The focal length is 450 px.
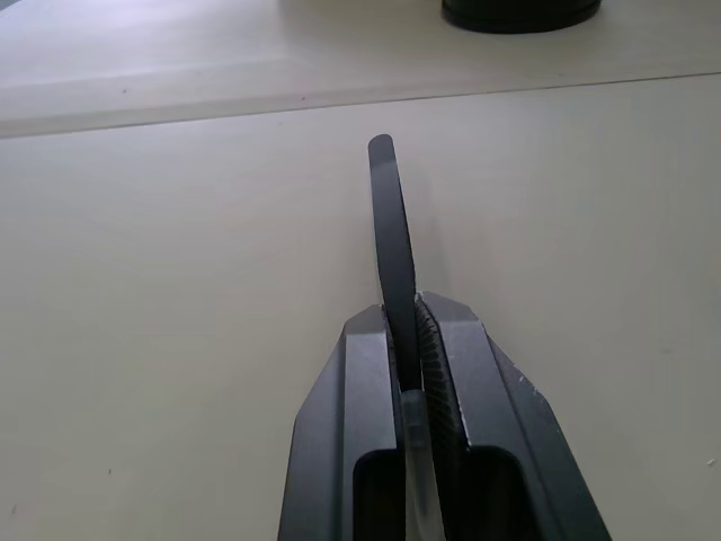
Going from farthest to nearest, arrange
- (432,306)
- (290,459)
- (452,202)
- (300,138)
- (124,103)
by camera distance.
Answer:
(124,103), (300,138), (452,202), (432,306), (290,459)

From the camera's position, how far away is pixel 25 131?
18.9 centimetres

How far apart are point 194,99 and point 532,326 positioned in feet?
0.550

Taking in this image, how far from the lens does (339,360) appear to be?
74mm

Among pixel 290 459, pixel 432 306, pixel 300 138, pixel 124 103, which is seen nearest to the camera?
pixel 290 459

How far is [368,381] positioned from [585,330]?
5.4cm

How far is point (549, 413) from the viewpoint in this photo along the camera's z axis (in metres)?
0.064

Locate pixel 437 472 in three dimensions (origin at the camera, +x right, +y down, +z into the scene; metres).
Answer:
(0.012, 0.032, 0.070)

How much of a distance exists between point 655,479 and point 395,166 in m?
0.094

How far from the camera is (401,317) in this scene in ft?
0.318

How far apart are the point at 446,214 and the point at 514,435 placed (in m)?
0.075

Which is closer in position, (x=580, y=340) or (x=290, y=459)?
(x=290, y=459)

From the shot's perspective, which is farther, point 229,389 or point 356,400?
point 229,389

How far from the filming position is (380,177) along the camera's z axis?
0.128m

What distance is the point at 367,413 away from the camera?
6.4 cm

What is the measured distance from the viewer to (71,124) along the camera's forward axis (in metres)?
0.188

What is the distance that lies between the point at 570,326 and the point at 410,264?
0.038m

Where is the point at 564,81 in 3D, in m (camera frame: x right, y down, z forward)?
(0.077, -0.070, 0.165)

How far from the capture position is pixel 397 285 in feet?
0.331

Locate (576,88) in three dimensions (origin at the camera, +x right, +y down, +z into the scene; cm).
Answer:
(8.0, -6.7, 16.3)

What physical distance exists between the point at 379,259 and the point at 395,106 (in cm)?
8.7

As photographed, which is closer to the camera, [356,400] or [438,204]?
[356,400]

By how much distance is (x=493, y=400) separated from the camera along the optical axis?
6.5 centimetres
